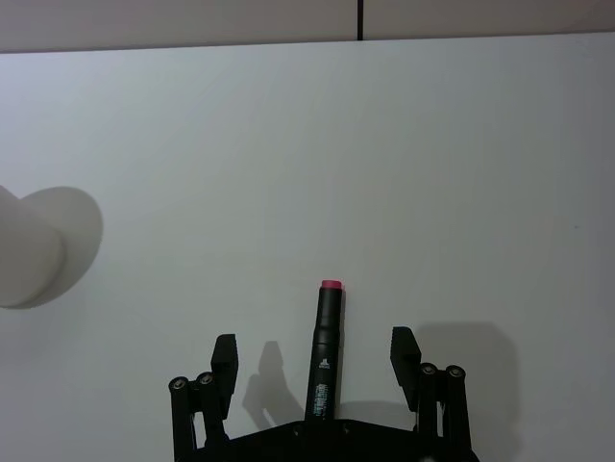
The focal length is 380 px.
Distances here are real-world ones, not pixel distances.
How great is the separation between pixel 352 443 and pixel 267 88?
271 mm

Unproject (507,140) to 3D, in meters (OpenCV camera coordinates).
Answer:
(0.144, -0.065, 0.268)

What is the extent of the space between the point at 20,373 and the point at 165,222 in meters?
0.130

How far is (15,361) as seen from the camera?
0.792ft

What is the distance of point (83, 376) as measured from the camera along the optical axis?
9.21 inches

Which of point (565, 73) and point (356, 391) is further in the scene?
point (565, 73)

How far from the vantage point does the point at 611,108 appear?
26.8cm

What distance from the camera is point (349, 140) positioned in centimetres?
28.1

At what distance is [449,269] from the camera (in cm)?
23.7

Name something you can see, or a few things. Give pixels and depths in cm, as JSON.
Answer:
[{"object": "pen", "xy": [324, 351], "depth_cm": 20.5}]

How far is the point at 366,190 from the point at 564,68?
18.2 centimetres

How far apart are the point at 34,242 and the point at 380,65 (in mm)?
277

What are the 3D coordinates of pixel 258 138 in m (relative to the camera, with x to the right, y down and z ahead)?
(-0.036, -0.071, 0.289)

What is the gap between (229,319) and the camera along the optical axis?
238mm

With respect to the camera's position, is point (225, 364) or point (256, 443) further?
point (225, 364)

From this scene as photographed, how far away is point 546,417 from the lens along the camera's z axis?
201mm

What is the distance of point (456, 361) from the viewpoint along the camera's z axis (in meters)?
0.216

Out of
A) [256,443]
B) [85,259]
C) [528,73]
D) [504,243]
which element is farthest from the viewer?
[528,73]
